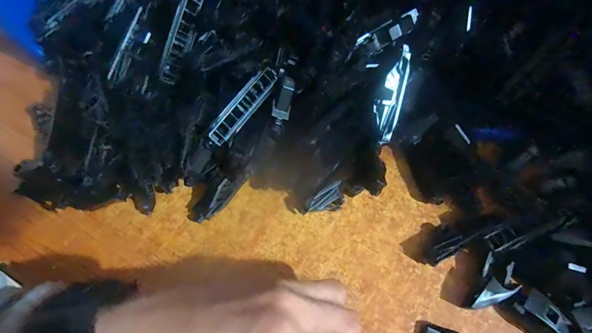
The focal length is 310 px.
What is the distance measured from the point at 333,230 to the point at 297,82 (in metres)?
0.125

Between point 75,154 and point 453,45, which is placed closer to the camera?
point 75,154

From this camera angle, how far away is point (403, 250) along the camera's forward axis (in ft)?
0.818

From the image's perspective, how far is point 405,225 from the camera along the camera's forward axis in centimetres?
26.1

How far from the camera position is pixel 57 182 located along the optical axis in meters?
0.245

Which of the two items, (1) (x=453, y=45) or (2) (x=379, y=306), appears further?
(1) (x=453, y=45)

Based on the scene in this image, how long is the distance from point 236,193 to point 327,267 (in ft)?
0.312

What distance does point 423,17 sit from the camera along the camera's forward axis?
27.5 centimetres

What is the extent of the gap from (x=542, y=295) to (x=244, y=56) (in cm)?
29.1

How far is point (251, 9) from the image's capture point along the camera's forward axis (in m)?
0.261

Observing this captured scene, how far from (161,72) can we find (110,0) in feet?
0.372

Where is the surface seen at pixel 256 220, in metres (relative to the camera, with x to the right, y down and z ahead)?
(-0.032, 0.044, 0.253)

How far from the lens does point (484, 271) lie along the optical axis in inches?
9.10

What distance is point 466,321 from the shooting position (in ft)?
0.737

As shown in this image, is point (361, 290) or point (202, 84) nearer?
point (361, 290)

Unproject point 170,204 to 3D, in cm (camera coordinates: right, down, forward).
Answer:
(-10.2, 3.1, 25.4)

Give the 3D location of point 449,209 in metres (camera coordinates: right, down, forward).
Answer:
(0.132, 0.037, 0.269)

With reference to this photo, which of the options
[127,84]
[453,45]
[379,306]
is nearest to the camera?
[379,306]

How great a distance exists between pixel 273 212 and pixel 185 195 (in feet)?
0.243

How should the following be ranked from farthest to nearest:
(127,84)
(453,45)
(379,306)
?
(453,45)
(127,84)
(379,306)

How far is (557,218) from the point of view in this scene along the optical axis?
25.0 centimetres

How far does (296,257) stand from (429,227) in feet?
0.377

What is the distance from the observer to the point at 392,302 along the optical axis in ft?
0.746
